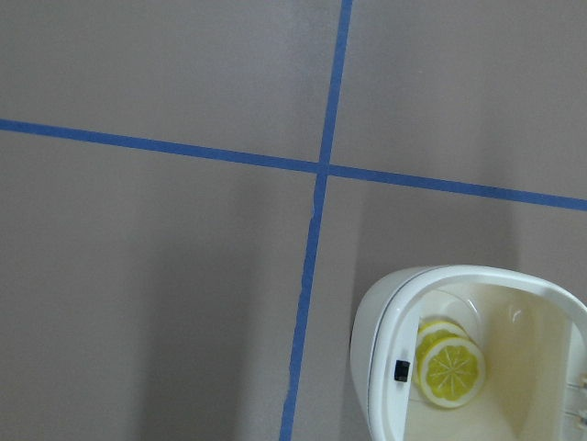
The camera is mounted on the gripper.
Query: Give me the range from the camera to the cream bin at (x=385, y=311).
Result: 24.8 cm
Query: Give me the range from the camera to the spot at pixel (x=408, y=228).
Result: 38.3 cm
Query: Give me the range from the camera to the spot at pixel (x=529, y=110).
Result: 39.4 cm
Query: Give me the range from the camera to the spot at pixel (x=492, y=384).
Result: 35.8 cm
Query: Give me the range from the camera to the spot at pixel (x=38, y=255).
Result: 38.1 cm
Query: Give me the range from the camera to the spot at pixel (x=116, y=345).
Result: 37.3 cm
